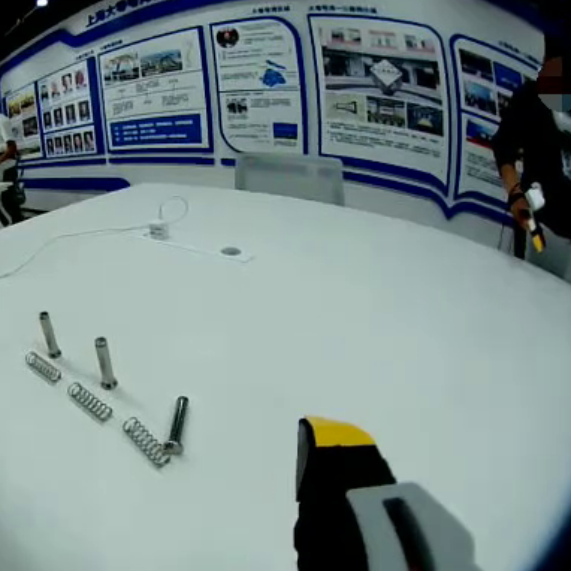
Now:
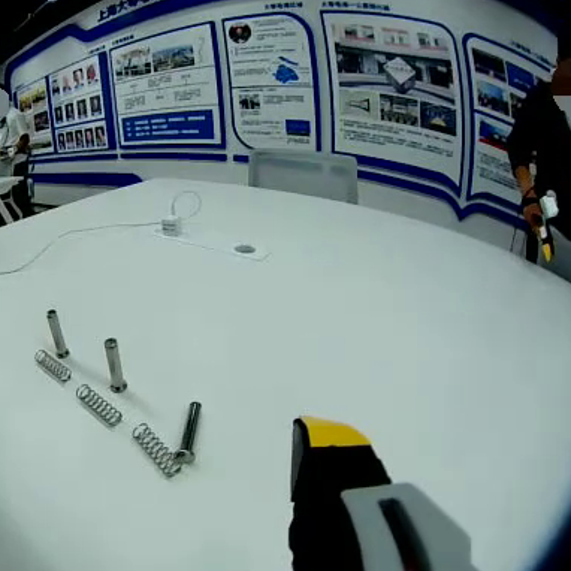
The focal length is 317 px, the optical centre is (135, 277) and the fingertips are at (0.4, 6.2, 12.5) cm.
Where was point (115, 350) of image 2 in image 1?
[105, 348]
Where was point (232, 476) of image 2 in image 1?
[221, 466]
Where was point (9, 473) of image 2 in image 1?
[4, 472]
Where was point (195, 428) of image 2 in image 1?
[183, 420]
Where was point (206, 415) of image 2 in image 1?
[193, 408]
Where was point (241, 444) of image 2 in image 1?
[229, 436]
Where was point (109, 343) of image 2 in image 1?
[99, 341]
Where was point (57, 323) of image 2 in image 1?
[49, 324]
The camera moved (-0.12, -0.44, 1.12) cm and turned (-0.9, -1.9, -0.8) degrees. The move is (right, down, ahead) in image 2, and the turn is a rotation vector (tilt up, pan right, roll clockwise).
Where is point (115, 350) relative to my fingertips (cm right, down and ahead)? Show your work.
Match in image 1: (105, 348)
Lens distortion: small
Without the rotation = (105, 348) rotated by (0.9, 1.9, 0.8) degrees = (115, 342)
Disparity in y = 342 - 350 = -8 px, too small to triangulate
Depth by eye ~ 27.5 cm
Right of the camera ~ -1.7 cm
Down from the camera ~ 6.5 cm
From the fingertips = (right, down, depth) - fingertips = (-1.7, 6.5, 27.5) - (0.4, 6.2, 12.5) = (-2.1, 0.3, 15.0) cm
Between the fingers? no
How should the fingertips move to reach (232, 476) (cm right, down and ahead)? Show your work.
Match in image 1: (221, 466)
Lens distortion: too large to triangulate
Depth by eye ~ 19.7 cm
Right of the camera ~ 7.3 cm
Down from the camera ~ 15.0 cm
From the fingertips = (right, down, depth) - fingertips = (7.3, 15.0, 19.7) - (0.4, 6.2, 12.5) = (6.9, 8.8, 7.2) cm
Between the fingers? no
